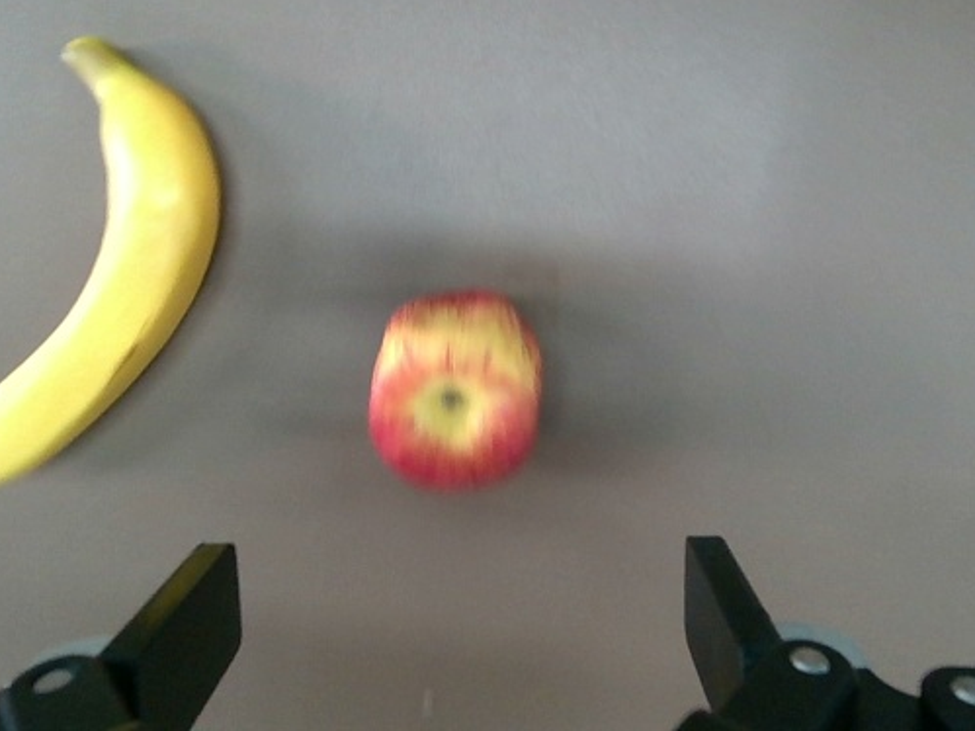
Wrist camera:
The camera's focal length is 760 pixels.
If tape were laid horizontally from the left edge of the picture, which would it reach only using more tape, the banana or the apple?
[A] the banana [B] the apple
[B] the apple
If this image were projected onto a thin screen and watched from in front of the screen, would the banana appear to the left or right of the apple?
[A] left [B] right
[A] left
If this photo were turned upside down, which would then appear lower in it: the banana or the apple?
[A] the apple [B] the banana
[B] the banana
